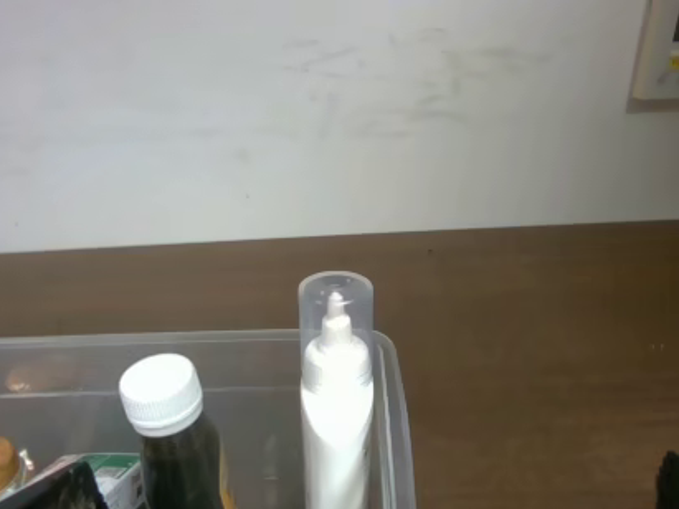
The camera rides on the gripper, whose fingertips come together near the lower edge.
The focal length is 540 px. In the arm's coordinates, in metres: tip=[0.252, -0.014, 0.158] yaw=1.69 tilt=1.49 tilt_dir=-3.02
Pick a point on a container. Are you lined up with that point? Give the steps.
Container: at (392, 480)
Spot straight below the gripper: below the image
Offset right in the image ≈ 0.009 m
Offset up in the image ≈ 0.067 m
Image right, in the arm's axes = (cos(yaw), sin(yaw)) = (cos(1.69), sin(1.69)) = (-0.119, 0.993)
Image up, in the arm's axes = (-sin(yaw), cos(yaw)) = (-0.993, -0.119)
Move = offset right × image right + offset up × image up = 0.009 × (-0.119, 0.993) + 0.067 × (-0.993, -0.119) = (-0.068, 0.001) m
Goal = tip + move = (0.252, -0.014) + (-0.068, 0.001) = (0.184, -0.013) m
Distance to move = √((-0.068)² + 0.001²) = 0.068 m
Lined up (within 0.02 m)? 0.068 ≥ 0.02, so no
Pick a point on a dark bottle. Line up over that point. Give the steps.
Dark bottle: at (177, 455)
Spot straight below the gripper: below the image
Offset right in the image ≈ -0.071 m
Offset up in the image ≈ 0.079 m
Image right, in the arm's axes = (cos(yaw), sin(yaw)) = (cos(1.69), sin(1.69)) = (-0.119, 0.993)
Image up, in the arm's axes = (-sin(yaw), cos(yaw)) = (-0.993, -0.119)
Move = offset right × image right + offset up × image up = -0.071 × (-0.119, 0.993) + 0.079 × (-0.993, -0.119) = (-0.070, -0.080) m
Goal = tip + move = (0.252, -0.014) + (-0.070, -0.080) = (0.182, -0.094) m
Distance to move = √((-0.070)² + (-0.080)²) = 0.106 m
Lined up before the move (within 0.02 m)? 0.106 ≥ 0.02, so no
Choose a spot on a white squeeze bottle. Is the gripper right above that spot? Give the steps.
White squeeze bottle: at (336, 432)
Spot straight below the gripper: below the image
Offset right in the image ≈ -0.011 m
Offset up in the image ≈ 0.090 m
Image right, in the arm's axes = (cos(yaw), sin(yaw)) = (cos(1.69), sin(1.69)) = (-0.119, 0.993)
Image up, in the arm's axes = (-sin(yaw), cos(yaw)) = (-0.993, -0.119)
Move = offset right × image right + offset up × image up = -0.011 × (-0.119, 0.993) + 0.090 × (-0.993, -0.119) = (-0.088, -0.022) m
Goal = tip + move = (0.252, -0.014) + (-0.088, -0.022) = (0.164, -0.036) m
Distance to move = √((-0.088)² + (-0.022)²) = 0.091 m
Lined up (within 0.02 m)? 0.091 ≥ 0.02, so no
